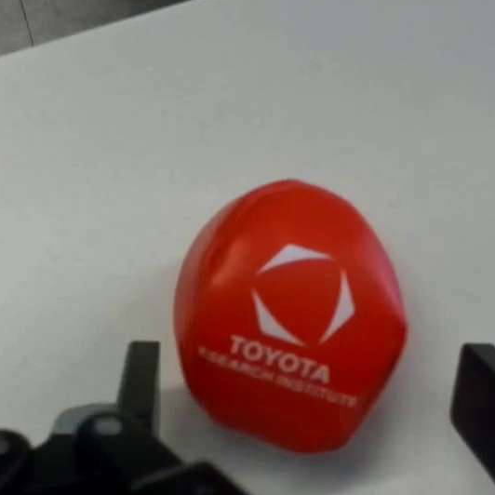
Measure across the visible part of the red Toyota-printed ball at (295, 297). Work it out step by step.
Actual size ≈ 5.1 cm
Opposite edges: (235, 428), (342, 199)
Size in the image = √((342 - 235)² + (428 - 199)²) = 253 px
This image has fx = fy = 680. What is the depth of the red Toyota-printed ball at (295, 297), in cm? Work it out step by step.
Depth = focal length · actual size / size in the image = 680 · 5.1 / 253 = 13.7 cm
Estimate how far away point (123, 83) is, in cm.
18.3
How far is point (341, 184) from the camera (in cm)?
18.0
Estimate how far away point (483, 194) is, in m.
0.178
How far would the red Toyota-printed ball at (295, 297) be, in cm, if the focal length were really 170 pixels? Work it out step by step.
Depth = focal length · actual size / size in the image = 170 · 5.1 / 253 = 3.4 cm
